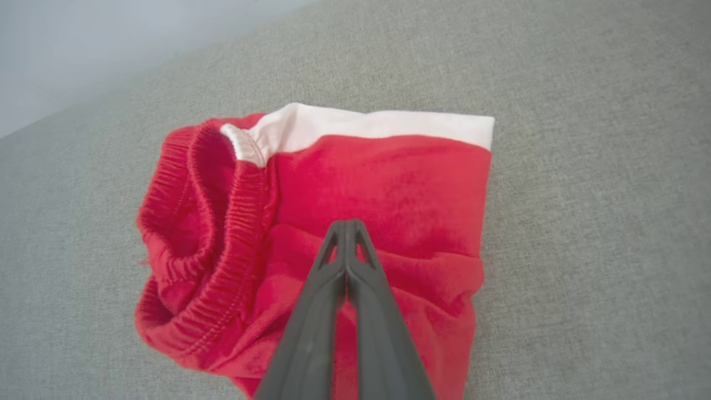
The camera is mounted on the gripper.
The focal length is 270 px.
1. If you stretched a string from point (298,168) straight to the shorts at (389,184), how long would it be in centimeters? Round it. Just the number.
5
